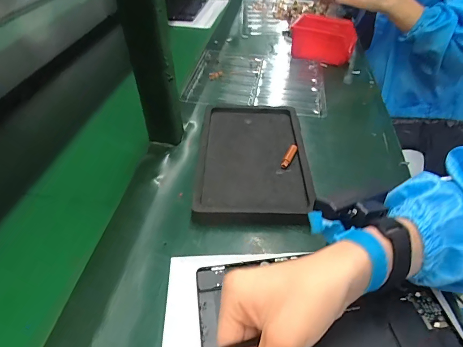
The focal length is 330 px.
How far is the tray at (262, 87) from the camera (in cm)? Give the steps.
Edge pixels: (191, 76), (324, 92)
Real span ≈ 28.2 cm
Span in the image = √((324 − 191)² + (92 − 76)²) = 134 px
Distance = focal length × real span / span in the image = 330 × 28.2 / 134 = 69.4 cm
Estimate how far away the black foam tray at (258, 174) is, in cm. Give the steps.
Edge pixels: (194, 188), (314, 188)
Real span ≈ 18.3 cm
Span in the image = 314 − 194 = 120 px
Distance = focal length × real span / span in the image = 330 × 18.3 / 120 = 50.3 cm
